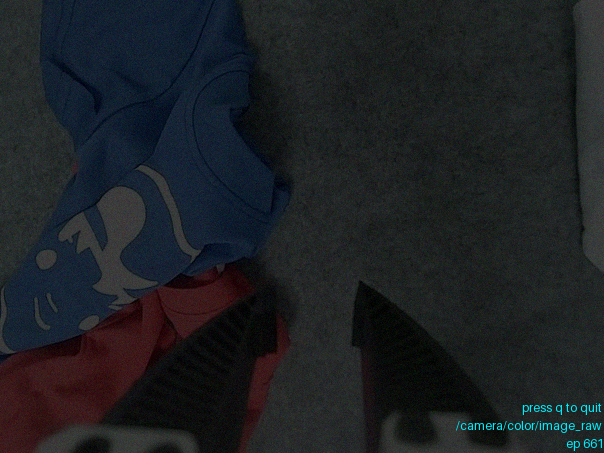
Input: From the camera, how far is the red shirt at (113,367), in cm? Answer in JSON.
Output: {"answer_cm": 23.3}
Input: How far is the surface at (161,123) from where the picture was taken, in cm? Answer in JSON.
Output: {"answer_cm": 23.9}
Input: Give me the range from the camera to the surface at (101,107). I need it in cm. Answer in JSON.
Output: {"answer_cm": 23.7}
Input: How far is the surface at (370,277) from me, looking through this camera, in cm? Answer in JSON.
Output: {"answer_cm": 25.7}
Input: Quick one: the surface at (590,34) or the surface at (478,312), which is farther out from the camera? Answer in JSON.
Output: {"answer": "surface at (478,312)"}
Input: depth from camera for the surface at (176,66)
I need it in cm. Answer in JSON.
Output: {"answer_cm": 24.7}
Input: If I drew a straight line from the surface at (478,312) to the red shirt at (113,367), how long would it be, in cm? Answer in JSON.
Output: {"answer_cm": 21.0}
